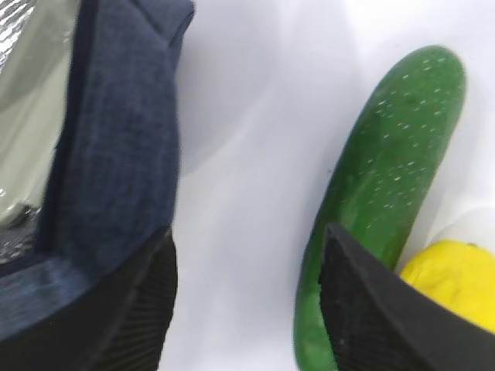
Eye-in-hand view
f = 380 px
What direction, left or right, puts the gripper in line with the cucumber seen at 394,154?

Hmm, right.

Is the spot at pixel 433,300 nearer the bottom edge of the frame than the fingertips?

Yes.

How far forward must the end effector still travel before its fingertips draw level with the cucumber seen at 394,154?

2.2 inches ahead.

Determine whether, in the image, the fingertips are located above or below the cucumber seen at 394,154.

The fingertips appear below the cucumber seen at 394,154 in the image.

